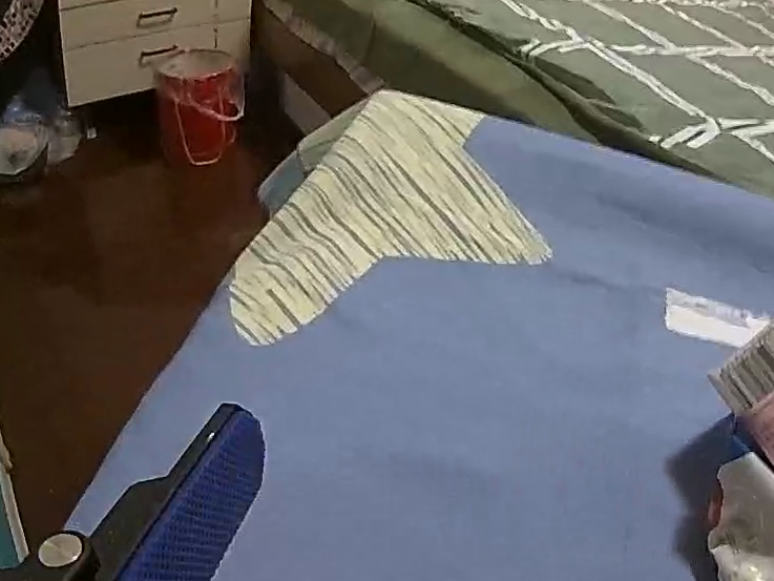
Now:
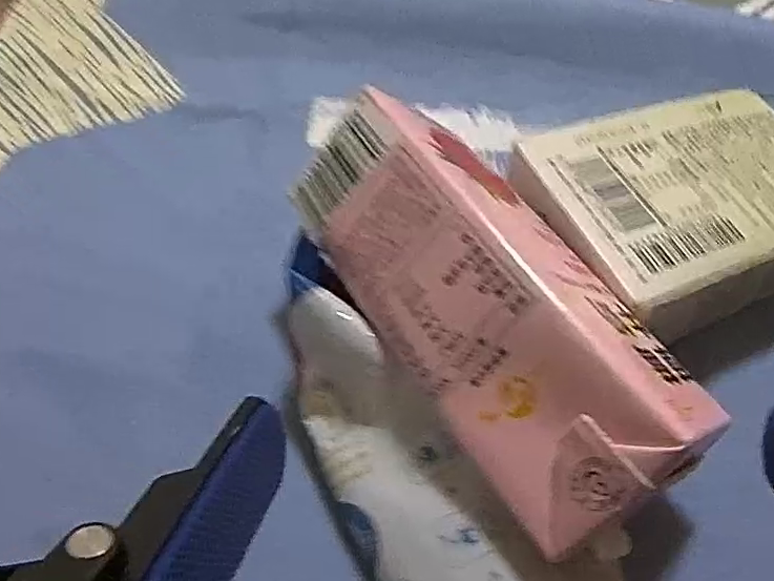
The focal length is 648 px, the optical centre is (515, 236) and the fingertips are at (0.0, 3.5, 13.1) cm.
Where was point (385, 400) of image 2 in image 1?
out of view
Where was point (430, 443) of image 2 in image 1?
out of view
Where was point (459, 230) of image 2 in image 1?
out of view
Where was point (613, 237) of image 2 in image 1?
out of view
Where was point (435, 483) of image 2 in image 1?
out of view
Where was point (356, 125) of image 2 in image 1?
out of view
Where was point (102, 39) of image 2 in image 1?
[465, 177]
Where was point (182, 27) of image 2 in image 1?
[543, 190]
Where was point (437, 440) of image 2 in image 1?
out of view
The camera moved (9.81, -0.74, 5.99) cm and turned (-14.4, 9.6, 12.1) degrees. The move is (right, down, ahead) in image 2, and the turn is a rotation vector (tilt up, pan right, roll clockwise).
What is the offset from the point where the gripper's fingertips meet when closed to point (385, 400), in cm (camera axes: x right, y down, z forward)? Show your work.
Same point in image 1: out of view, so can't triangulate
Depth by eye ≈ 14.7 cm
Right of the camera ≈ -3.0 cm
Down from the camera ≈ 3.9 cm
From the fingertips = (right, down, depth) − fingertips = (-3.0, 3.9, 14.7) − (0.0, 3.5, 13.1) = (-3.0, 0.4, 1.6) cm
Would closing now pinch that exact spot? no
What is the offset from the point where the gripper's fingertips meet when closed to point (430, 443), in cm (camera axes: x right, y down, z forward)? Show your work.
Same point in image 1: out of view, so can't triangulate
Depth by eye ≈ 14.2 cm
Right of the camera ≈ -2.0 cm
Down from the camera ≈ 4.8 cm
From the fingertips = (right, down, depth) − fingertips = (-2.0, 4.8, 14.2) − (0.0, 3.5, 13.1) = (-2.0, 1.3, 1.1) cm
Would closing now pinch that exact spot? maybe
